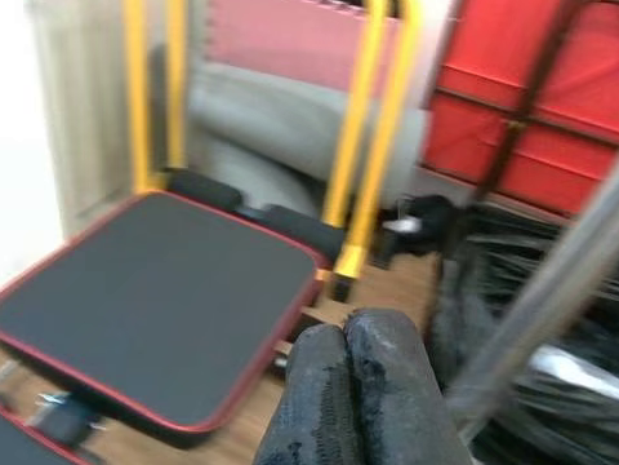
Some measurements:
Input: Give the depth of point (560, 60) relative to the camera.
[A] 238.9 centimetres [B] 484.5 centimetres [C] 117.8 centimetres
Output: [C]
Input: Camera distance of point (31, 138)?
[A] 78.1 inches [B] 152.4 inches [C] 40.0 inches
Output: [C]
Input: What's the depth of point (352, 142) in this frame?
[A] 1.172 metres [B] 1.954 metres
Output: [A]
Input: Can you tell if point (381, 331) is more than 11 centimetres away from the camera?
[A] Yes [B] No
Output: [B]
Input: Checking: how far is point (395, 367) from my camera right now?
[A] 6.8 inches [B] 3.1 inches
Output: [B]
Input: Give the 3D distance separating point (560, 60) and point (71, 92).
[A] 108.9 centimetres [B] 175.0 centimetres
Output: [A]
